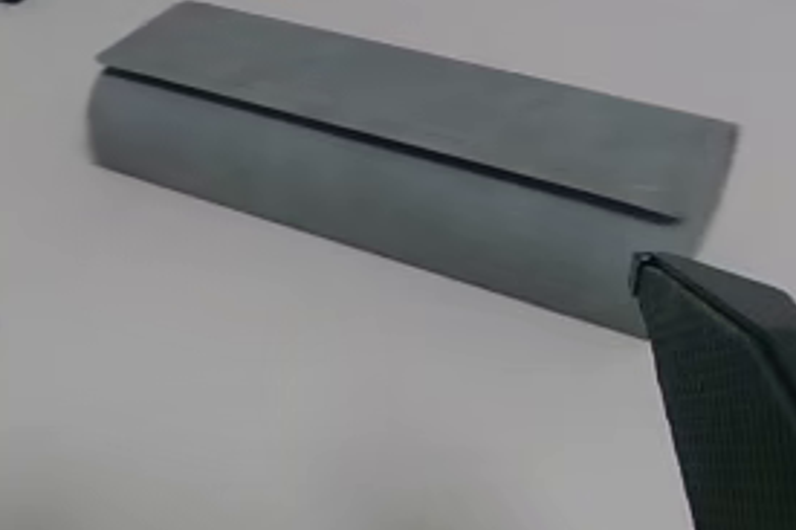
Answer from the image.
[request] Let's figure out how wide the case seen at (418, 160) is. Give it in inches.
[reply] 2.0 inches, roughly.
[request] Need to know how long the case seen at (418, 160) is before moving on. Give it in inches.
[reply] 5.7 inches end to end.
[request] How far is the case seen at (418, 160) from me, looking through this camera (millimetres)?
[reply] 245 millimetres, roughly.
